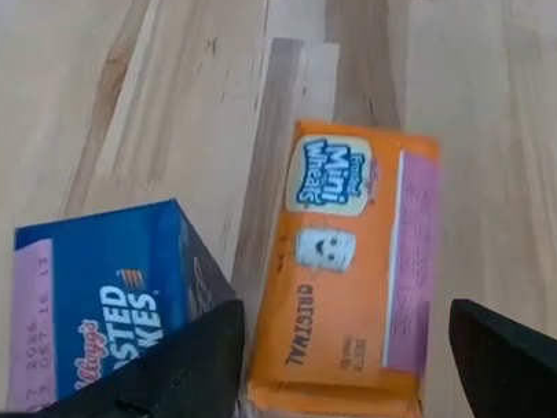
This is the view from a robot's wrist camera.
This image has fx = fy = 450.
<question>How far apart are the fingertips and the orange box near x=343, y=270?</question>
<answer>1.4cm</answer>
